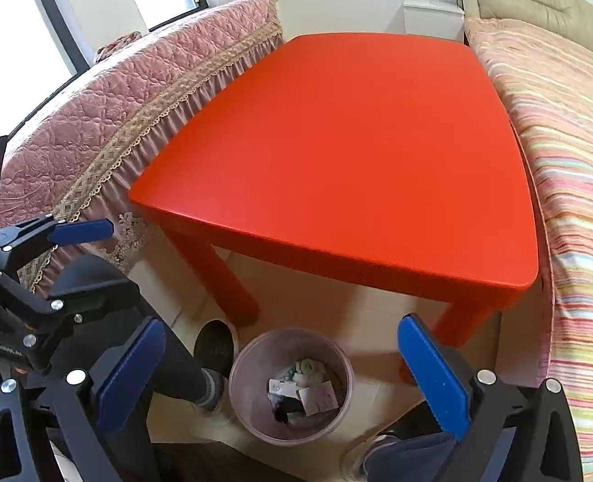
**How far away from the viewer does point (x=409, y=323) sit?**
approx. 10.3 cm

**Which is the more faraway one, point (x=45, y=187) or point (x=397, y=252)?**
point (x=45, y=187)

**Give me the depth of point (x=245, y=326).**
approx. 71.3 cm

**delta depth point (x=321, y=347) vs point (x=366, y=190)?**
approx. 23.2 cm

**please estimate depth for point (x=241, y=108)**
approx. 43.8 cm

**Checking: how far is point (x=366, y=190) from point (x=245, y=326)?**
approx. 55.9 cm

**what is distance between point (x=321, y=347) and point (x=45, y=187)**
approx. 54.3 cm

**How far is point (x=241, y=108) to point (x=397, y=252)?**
approx. 36.5 cm

